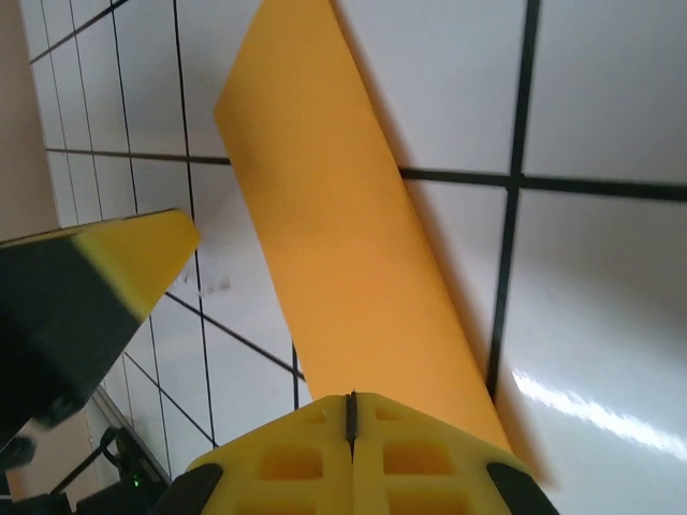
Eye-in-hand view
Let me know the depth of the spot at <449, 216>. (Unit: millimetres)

Somewhere near 132 mm.

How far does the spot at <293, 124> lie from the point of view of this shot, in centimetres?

The spot at <293, 124> sits about 17.7 cm away.

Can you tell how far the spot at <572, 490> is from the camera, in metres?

0.120 m or so.

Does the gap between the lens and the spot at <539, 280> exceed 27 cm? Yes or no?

no

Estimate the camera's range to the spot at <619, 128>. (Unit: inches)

Estimated at 3.8 in.

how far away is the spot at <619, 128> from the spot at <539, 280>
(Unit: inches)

I'd say 1.6 in.

